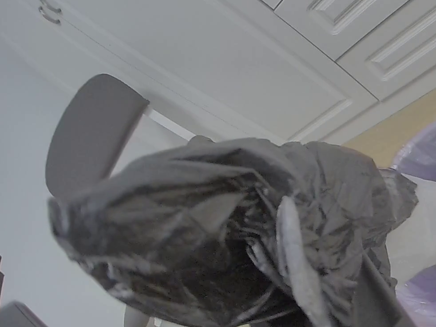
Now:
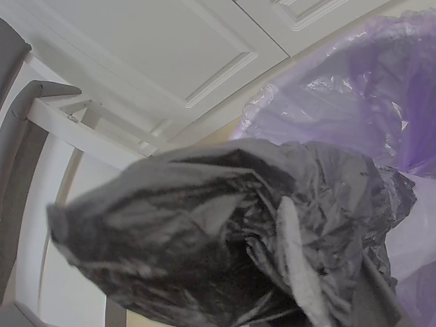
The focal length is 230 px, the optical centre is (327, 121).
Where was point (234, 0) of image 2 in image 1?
[335, 62]
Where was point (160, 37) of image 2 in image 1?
[271, 92]
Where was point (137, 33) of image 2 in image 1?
[251, 89]
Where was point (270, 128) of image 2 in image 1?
[410, 168]
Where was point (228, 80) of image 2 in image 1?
[326, 123]
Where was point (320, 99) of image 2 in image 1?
out of view
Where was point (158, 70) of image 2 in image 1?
[266, 118]
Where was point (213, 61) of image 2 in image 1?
[315, 108]
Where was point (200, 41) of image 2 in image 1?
[306, 94]
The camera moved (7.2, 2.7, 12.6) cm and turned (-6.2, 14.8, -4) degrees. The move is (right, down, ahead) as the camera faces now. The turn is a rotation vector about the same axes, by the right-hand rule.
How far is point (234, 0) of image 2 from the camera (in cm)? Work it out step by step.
Match in image 1: (335, 62)
Lens distortion: too large to triangulate
Depth by eye ≈ 39.3 cm
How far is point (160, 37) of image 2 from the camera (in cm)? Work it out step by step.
Match in image 1: (271, 92)
Lens distortion: too large to triangulate
Depth by eye ≈ 42.6 cm
